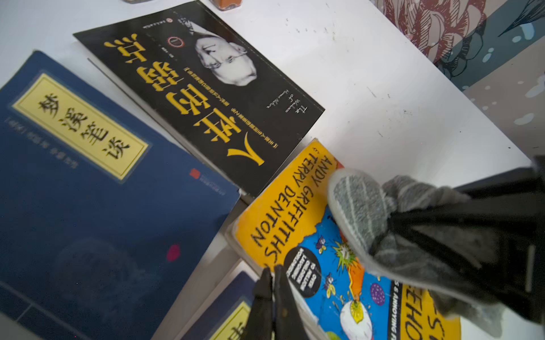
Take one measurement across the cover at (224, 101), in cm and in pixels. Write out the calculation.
Actual size ≈ 22.9 cm
Endpoints: (129, 19), (288, 156)
Size in the image = sqrt((288 - 129)^2 + (156 - 19)^2) = 210 px
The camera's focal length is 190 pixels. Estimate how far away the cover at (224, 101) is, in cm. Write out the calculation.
Distance from the camera = focal length * actual size / size in the image = 190 * 22.9 / 210 = 20.7 cm
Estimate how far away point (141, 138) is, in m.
0.16
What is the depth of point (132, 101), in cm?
18.8
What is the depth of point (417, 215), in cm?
13.7
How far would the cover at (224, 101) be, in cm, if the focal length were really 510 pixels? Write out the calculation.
Distance from the camera = focal length * actual size / size in the image = 510 * 22.9 / 210 = 55.6 cm
